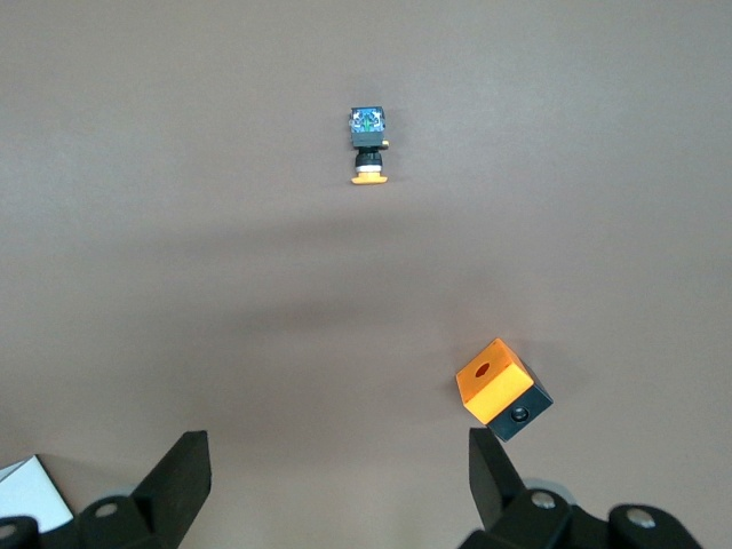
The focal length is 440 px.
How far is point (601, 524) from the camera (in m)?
0.10
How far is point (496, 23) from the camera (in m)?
0.45
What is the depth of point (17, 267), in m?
0.55
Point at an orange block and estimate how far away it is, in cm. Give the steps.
Position in the image: (494, 378)
Edge pixels: (464, 405), (518, 358)
Span in pixels = sqrt((518 - 464)**2 + (405 - 358)**2) = 72 px
True span ~ 7.8 cm
Depth = focal length * true span / span in pixels = 440 * 7.8 / 72 = 47.7 cm
